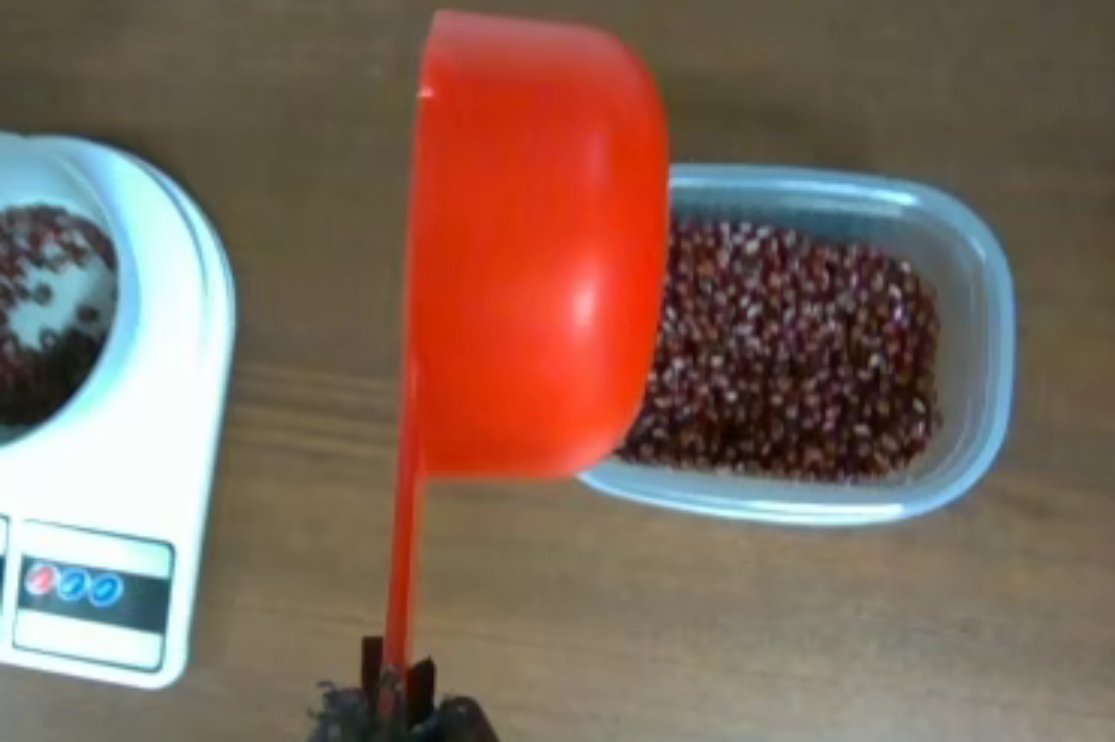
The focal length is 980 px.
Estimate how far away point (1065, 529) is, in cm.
38.4
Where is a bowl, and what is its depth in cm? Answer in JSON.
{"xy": [887, 215], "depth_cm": 34.0}
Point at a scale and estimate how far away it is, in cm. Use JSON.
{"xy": [22, 547], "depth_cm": 41.1}
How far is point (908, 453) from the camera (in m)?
0.349
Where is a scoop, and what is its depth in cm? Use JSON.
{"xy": [537, 200], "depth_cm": 9.7}
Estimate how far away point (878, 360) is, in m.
0.360
